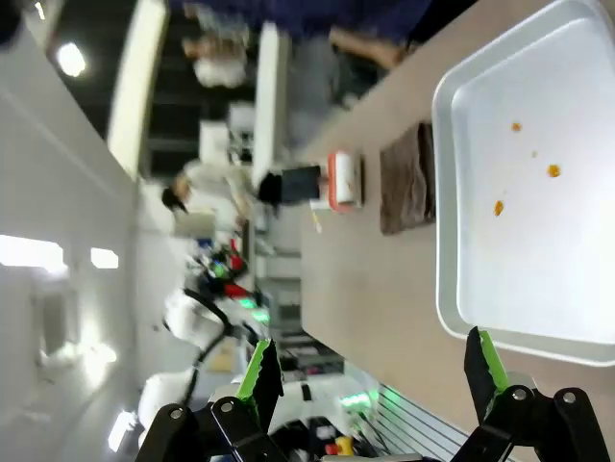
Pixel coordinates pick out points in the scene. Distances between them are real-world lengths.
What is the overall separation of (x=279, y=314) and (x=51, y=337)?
2.005 meters

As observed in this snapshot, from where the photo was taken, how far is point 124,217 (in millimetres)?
4874

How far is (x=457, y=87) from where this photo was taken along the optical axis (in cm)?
42.9

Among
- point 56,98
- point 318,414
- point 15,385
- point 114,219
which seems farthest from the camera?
point 114,219

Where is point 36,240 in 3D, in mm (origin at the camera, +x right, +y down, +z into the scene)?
(-2140, -12, 2253)

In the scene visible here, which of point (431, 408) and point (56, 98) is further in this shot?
point (56, 98)

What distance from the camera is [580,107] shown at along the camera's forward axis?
0.814 ft

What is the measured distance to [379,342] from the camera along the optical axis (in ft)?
2.126

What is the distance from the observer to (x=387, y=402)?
84.4 centimetres

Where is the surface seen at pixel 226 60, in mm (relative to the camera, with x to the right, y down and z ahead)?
(-1047, -2498, 4330)

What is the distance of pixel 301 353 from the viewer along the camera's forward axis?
2.464 metres

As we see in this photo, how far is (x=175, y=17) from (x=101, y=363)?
5867 millimetres

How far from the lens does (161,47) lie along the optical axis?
5.267 m

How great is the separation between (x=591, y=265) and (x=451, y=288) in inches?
8.19

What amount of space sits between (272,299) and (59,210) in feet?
7.131

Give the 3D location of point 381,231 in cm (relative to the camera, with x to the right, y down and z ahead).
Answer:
(15.0, -1.9, 65.8)

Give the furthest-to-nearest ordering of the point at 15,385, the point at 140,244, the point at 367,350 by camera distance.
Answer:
1. the point at 140,244
2. the point at 15,385
3. the point at 367,350

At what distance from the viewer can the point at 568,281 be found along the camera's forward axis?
0.271 meters

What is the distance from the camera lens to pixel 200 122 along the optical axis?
5.541 metres

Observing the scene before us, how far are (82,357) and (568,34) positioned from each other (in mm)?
3990

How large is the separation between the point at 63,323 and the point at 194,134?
385.9 cm

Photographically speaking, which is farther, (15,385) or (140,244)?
(140,244)

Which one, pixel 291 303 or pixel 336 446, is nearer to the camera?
pixel 336 446
